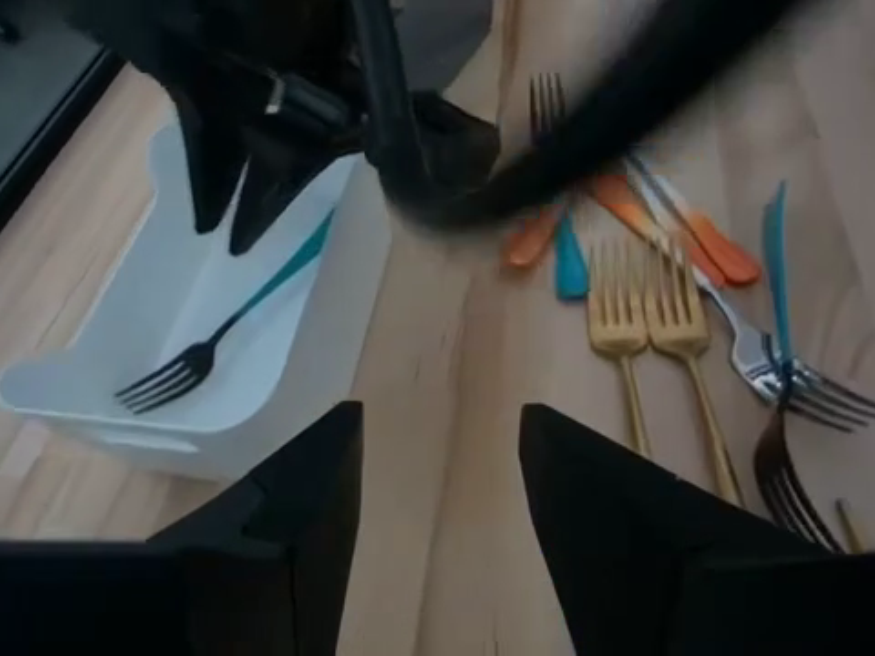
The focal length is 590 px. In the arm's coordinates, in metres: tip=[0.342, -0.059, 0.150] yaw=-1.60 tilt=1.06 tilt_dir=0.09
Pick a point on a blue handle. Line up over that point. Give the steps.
Blue handle: at (569, 257)
Going straight down, the gripper lands at: (507, 638)
Gap right in the image ~ 0.055 m
Gap up in the image ~ 0.182 m
Image right, in the arm's axes = (cos(yaw), sin(yaw)) = (cos(-1.60), sin(-1.60)) = (-0.029, -1.000)
Image up, in the arm's axes = (-sin(yaw), cos(yaw)) = (1.000, -0.029)
Move = gap right * image right + gap up * image up = 0.055 * (-0.029, -1.000) + 0.182 * (1.000, -0.029) = (0.180, -0.060) m
Target = tip + move = (0.342, -0.059) + (0.180, -0.060) = (0.522, -0.119) m
Distance to move = sqrt(0.180**2 + (-0.060)**2) = 0.190 m
Already lined up (within 0.02 m)? 0.190 >= 0.02, so no
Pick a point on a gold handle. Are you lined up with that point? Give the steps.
Gold handle: at (724, 471)
Going straight down, the gripper lands at: (507, 638)
Gap right in the image ~ 0.095 m
Gap up in the image ~ 0.058 m
Image right, in the arm's axes = (cos(yaw), sin(yaw)) = (cos(-1.60), sin(-1.60)) = (-0.029, -1.000)
Image up, in the arm's axes = (-sin(yaw), cos(yaw)) = (1.000, -0.029)
Move = gap right * image right + gap up * image up = 0.095 * (-0.029, -1.000) + 0.058 * (1.000, -0.029) = (0.055, -0.097) m
Target = tip + move = (0.342, -0.059) + (0.055, -0.097) = (0.397, -0.156) m
Distance to move = sqrt(0.055**2 + (-0.097)**2) = 0.112 m
Lined up (within 0.02 m)? 0.112 >= 0.02, so no
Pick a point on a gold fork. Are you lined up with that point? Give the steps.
Gold fork: at (618, 336)
Going straight down, the gripper lands at: (507, 638)
Gap right in the image ~ 0.068 m
Gap up in the image ~ 0.128 m
Image right, in the arm's axes = (cos(yaw), sin(yaw)) = (cos(-1.60), sin(-1.60)) = (-0.029, -1.000)
Image up, in the arm's axes = (-sin(yaw), cos(yaw)) = (1.000, -0.029)
Move = gap right * image right + gap up * image up = 0.068 * (-0.029, -1.000) + 0.128 * (1.000, -0.029) = (0.126, -0.072) m
Target = tip + move = (0.342, -0.059) + (0.126, -0.072) = (0.468, -0.131) m
Distance to move = sqrt(0.126**2 + (-0.072)**2) = 0.145 m
Lined up (within 0.02 m)? 0.145 >= 0.02, so no
